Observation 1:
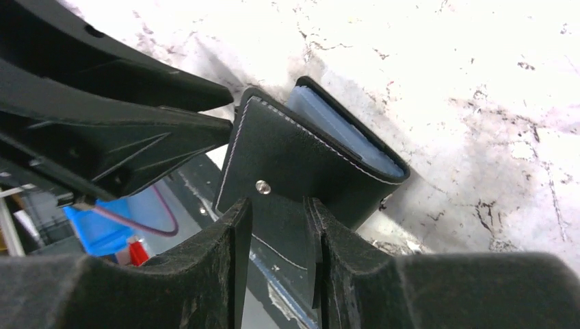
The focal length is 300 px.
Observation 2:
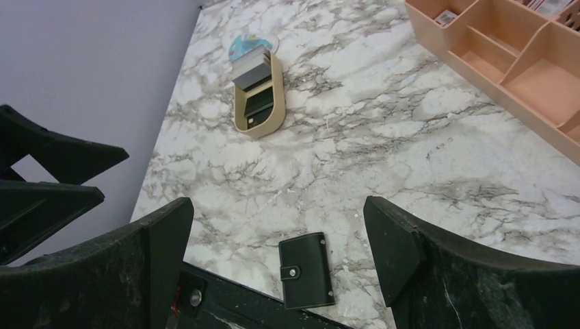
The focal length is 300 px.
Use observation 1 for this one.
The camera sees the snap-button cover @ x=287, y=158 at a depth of 5.4 inches.
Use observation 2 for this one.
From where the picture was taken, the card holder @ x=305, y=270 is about 17.4 inches away.
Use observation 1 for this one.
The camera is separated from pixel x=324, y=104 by 5.8 inches.
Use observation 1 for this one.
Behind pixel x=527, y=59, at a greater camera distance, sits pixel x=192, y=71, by 6.0 inches.
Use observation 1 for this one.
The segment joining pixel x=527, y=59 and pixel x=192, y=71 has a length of 8.7 inches.
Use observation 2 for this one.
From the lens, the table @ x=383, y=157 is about 17.6 inches away.
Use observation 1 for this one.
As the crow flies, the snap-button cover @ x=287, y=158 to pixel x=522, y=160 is 3.5 inches.
